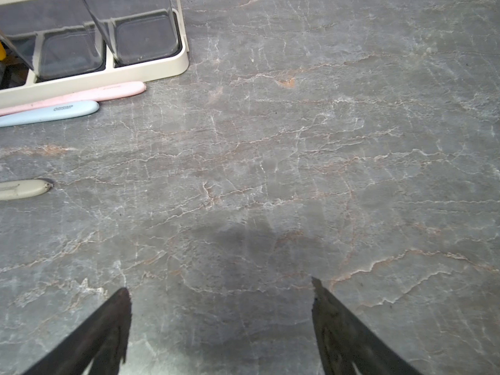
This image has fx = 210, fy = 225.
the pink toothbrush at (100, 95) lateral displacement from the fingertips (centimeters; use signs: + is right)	-12
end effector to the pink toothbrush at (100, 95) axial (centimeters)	16
